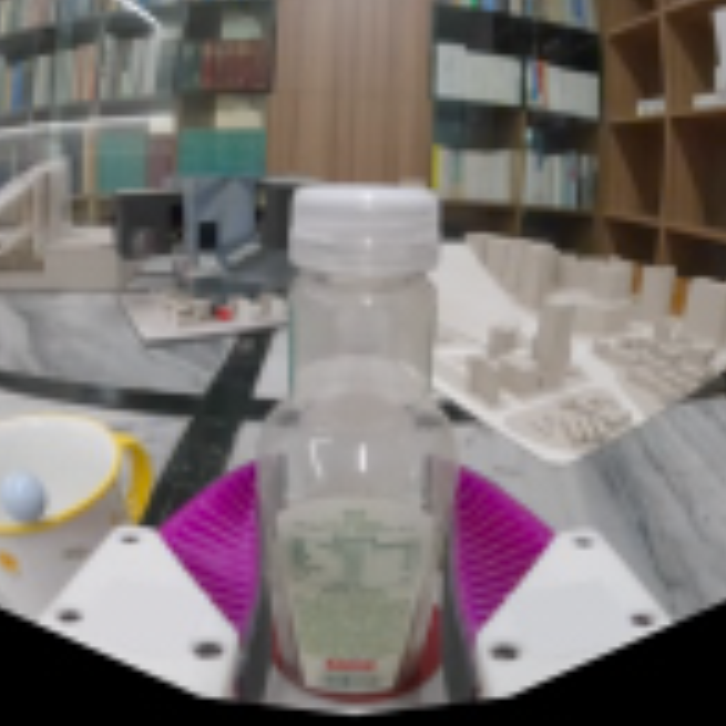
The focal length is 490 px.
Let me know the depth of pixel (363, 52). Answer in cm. I'd estimate 189.9 centimetres.
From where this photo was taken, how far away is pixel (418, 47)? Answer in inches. Roughly 75.0 inches.
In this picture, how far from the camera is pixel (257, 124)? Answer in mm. 2078 millimetres, roughly.
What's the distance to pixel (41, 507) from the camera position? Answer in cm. 14.7 centimetres or so.
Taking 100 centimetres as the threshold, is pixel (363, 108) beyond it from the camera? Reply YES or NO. YES
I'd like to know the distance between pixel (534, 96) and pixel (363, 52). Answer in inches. Straight line: 35.0 inches.
